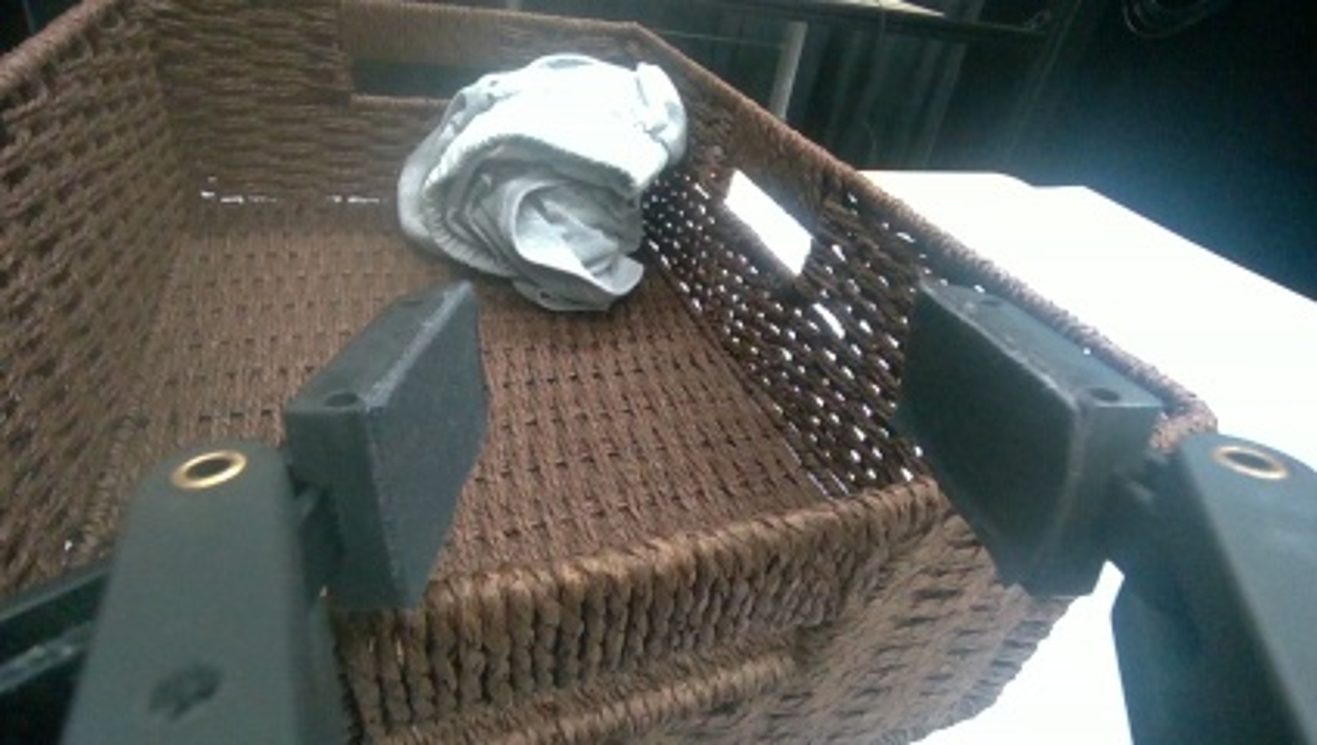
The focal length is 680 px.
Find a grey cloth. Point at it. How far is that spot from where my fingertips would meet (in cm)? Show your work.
Where the fingertips would meet: pixel (689, 343), depth ≈ 10.8 cm
Grey cloth: pixel (545, 178), depth ≈ 32.2 cm
Ahead = object depth - fingertip depth = 32.2 - 10.8 = 21.4 cm
Right of the fingertips ≈ -5.9 cm
Down from the fingertips ≈ -8.9 cm
Distance = sqrt(ahead^2 + right^2 + down^2) = sqrt(21.4^2 + (-5.9)^2 + (-8.9)^2) = 23.9 cm
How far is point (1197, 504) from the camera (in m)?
0.06
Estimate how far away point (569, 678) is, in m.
0.10
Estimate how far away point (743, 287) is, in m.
0.32
